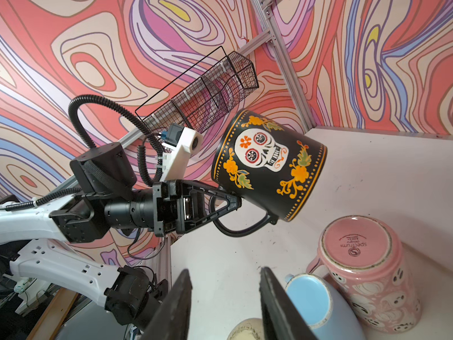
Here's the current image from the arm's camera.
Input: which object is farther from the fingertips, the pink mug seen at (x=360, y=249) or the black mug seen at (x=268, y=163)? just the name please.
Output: The pink mug
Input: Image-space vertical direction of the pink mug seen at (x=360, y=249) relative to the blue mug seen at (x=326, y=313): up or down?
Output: Up
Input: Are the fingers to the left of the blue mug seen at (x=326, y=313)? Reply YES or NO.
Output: YES
